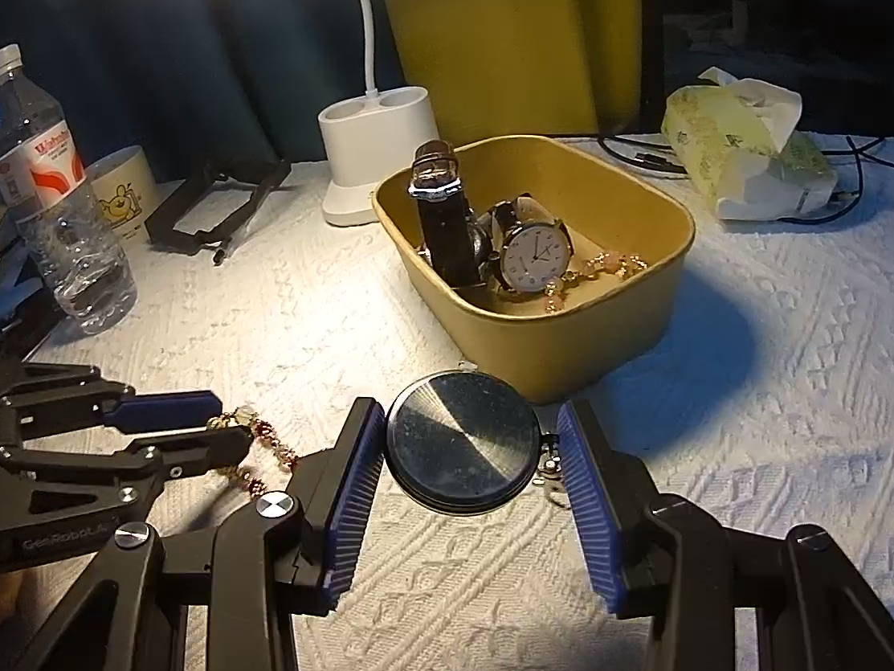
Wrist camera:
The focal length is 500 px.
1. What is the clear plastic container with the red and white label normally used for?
Holding drinking water
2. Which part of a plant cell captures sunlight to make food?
The chloroplast
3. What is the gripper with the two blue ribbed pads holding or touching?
A round, dark, shiny metal disc
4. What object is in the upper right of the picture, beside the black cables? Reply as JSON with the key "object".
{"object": "tissue pack"}
5. Ignore everything else; how wide is the round dark pocket watch at (463,448)?
4 cm.
6. If you stretched a string from the mug at (122,194) straight to the yellow box at (556,351), how long would it be?
42 cm.
